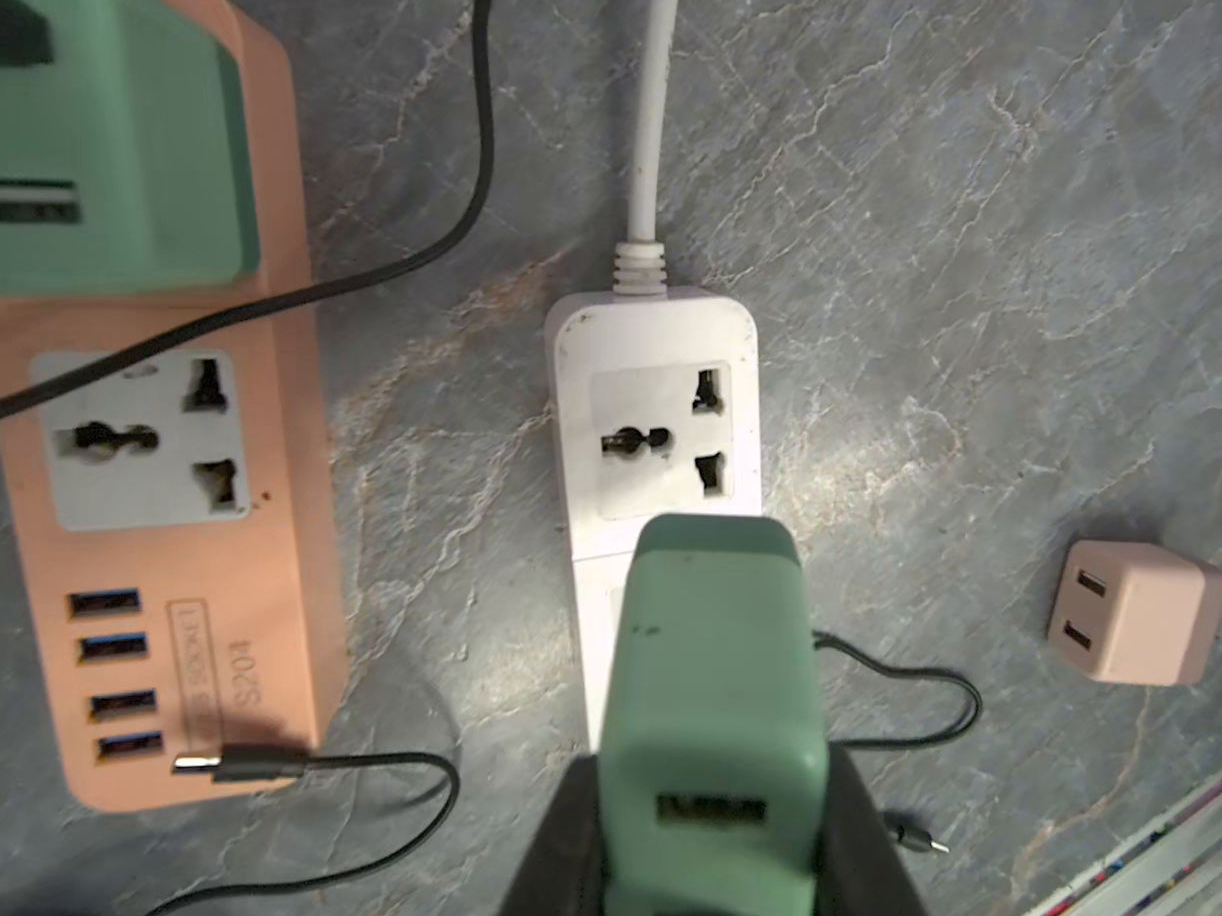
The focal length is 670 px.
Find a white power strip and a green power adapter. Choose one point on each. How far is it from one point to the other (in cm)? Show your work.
White power strip: at (650, 361), depth: about 15.5 cm
Green power adapter: at (76, 174), depth: about 8.6 cm
Offset across the image: about 7.2 cm
Depth offset = 15.5 - 8.6 = 6.9 cm
Straight-line distance = sqrt(offset across the image^2 + depth offset^2) = sqrt(7.2^2 + 6.9^2) = 10.0 cm
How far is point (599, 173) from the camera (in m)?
0.174
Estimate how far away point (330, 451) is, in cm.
17.0
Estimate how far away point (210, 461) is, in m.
0.140
